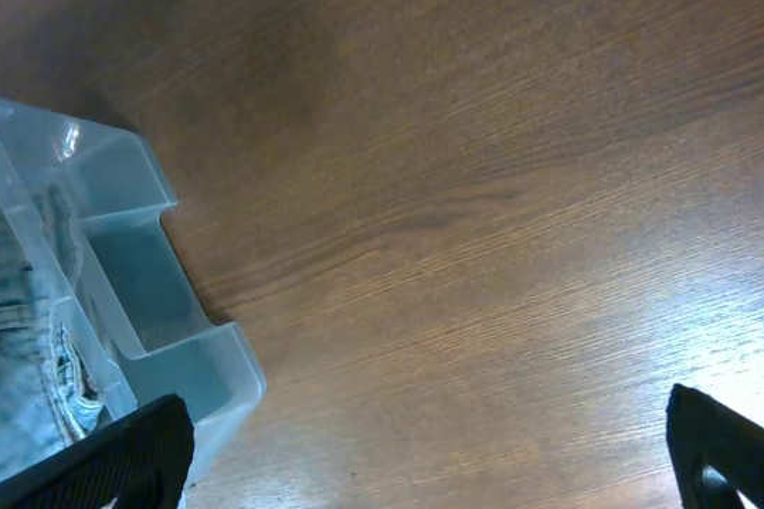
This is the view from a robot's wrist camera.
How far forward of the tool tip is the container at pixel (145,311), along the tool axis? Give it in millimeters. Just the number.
198
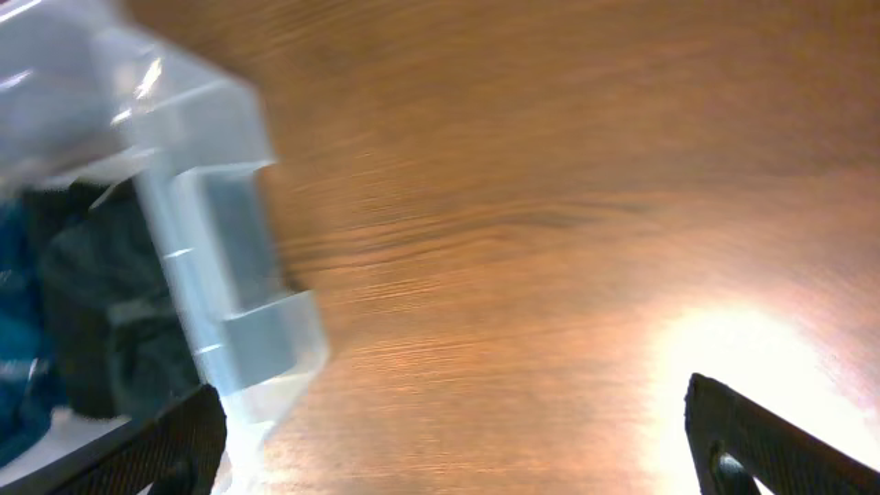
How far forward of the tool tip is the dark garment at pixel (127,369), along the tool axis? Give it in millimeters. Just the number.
193
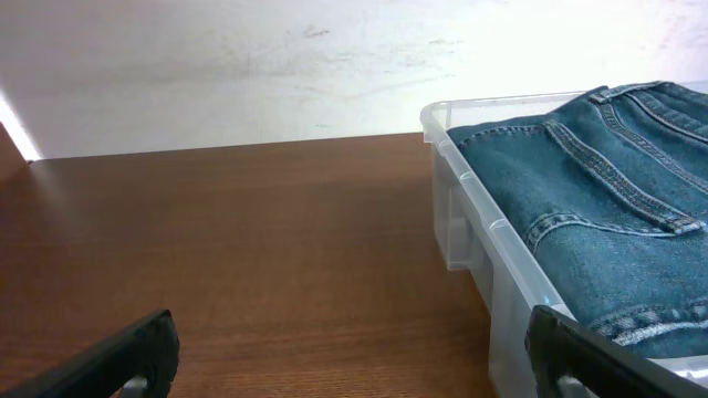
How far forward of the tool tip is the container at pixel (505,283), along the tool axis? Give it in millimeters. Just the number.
69
